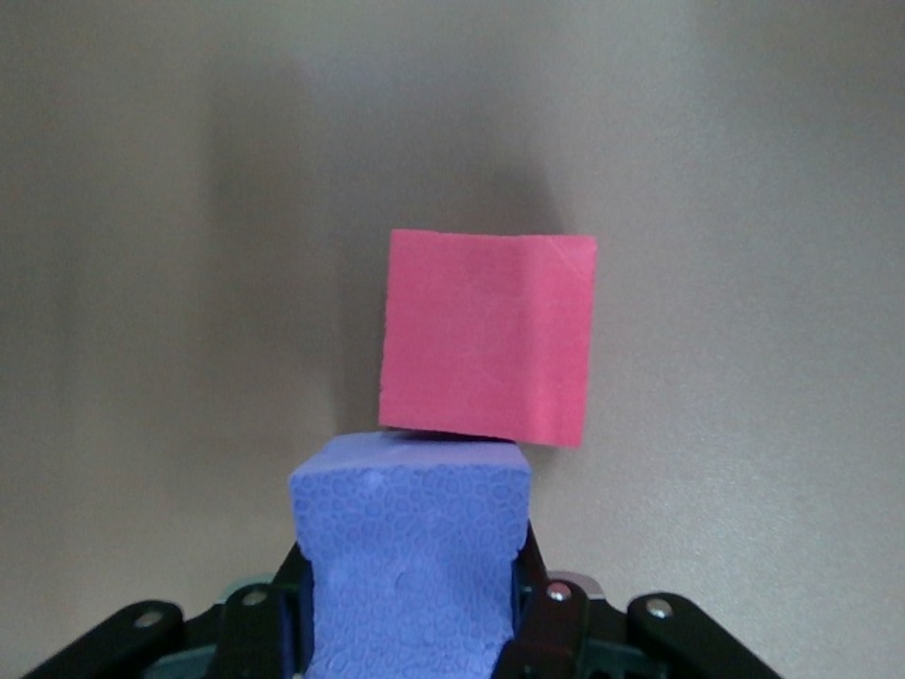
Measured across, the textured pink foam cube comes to 58 millimetres.
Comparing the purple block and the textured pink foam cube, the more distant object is the textured pink foam cube.
